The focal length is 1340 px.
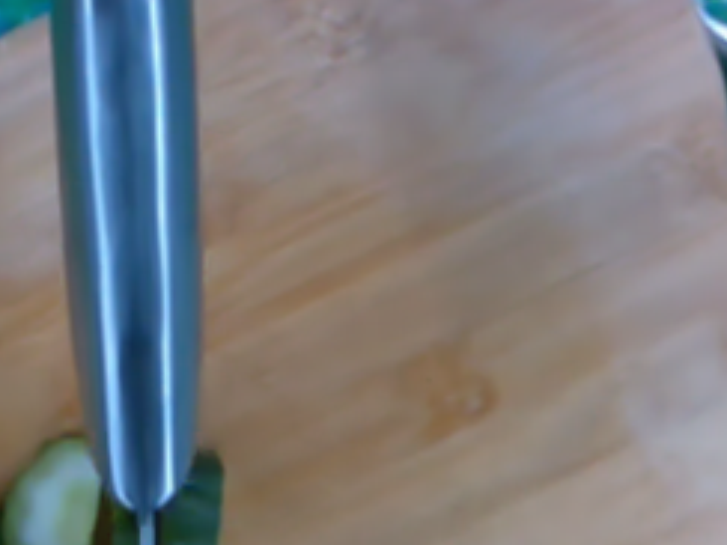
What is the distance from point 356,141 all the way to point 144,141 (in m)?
0.138

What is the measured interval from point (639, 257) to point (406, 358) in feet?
0.174

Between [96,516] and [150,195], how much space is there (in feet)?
0.472

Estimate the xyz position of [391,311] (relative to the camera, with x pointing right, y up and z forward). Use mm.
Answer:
(6, -8, 290)

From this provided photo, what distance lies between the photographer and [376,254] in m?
0.288

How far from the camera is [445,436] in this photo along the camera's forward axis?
0.295 meters

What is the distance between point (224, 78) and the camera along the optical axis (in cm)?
27.9

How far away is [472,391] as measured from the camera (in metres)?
0.295

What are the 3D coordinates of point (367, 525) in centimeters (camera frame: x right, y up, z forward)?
(0.1, -5.5, 29.5)

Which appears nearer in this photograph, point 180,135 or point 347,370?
point 180,135

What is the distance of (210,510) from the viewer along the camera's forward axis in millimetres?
277

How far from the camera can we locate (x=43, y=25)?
274 mm

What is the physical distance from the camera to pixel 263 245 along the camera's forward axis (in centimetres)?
28.4

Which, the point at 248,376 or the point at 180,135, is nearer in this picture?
the point at 180,135

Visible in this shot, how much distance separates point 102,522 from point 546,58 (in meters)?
0.134

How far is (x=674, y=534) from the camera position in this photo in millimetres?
306

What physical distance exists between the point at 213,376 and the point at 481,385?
2.27 inches

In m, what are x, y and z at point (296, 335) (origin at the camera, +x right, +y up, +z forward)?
(-0.014, -0.013, 0.288)

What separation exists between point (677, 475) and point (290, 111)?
11.6cm

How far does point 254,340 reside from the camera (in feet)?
0.939
